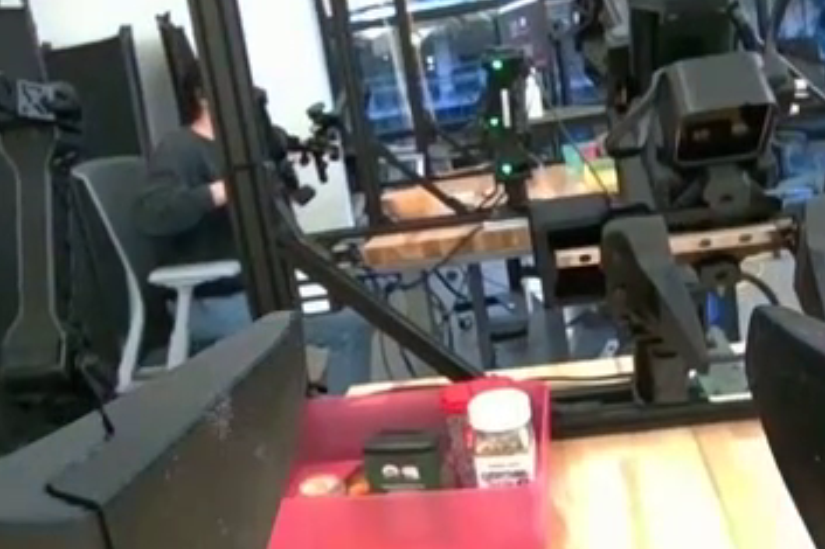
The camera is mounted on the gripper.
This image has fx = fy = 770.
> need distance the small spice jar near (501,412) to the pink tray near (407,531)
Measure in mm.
106
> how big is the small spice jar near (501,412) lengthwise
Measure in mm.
68
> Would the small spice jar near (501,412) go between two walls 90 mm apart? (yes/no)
yes
